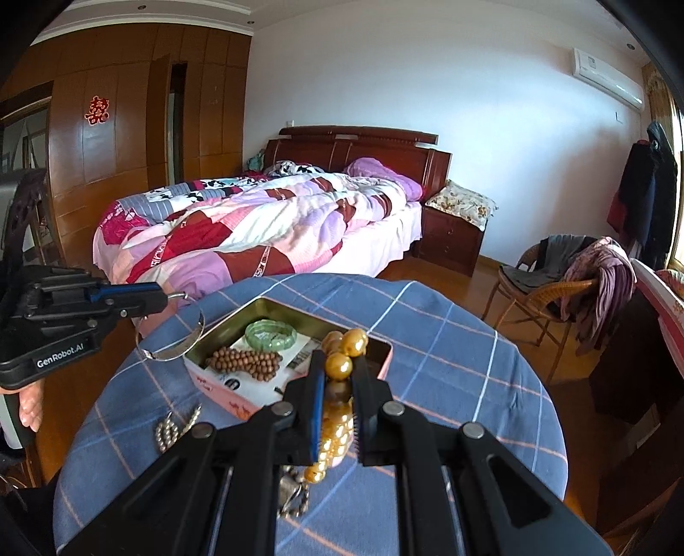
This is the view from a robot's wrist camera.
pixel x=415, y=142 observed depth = 192 cm
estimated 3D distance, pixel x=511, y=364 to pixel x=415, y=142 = 218 cm
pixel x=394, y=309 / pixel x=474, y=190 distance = 206 cm
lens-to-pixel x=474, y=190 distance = 190 cm
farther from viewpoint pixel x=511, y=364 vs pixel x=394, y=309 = pixel x=394, y=309
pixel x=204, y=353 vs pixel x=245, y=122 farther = pixel x=245, y=122
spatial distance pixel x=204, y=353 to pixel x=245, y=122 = 371 cm
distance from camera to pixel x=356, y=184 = 169 cm
